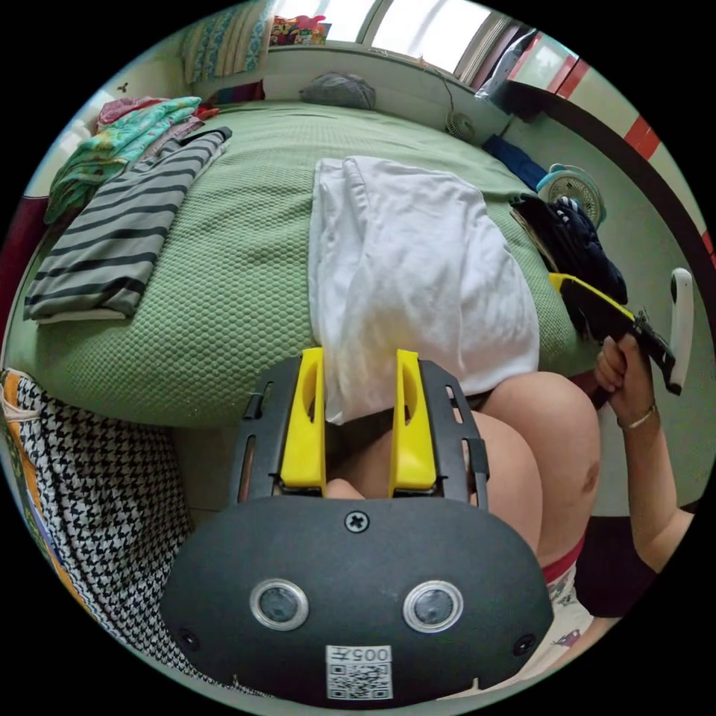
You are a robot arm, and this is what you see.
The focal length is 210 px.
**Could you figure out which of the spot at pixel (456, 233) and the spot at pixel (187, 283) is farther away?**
spot at pixel (456, 233)

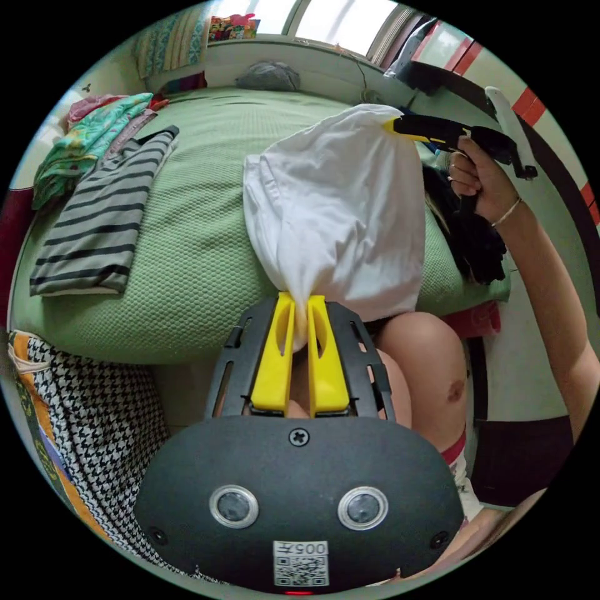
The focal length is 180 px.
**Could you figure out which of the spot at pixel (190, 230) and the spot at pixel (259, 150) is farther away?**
spot at pixel (259, 150)

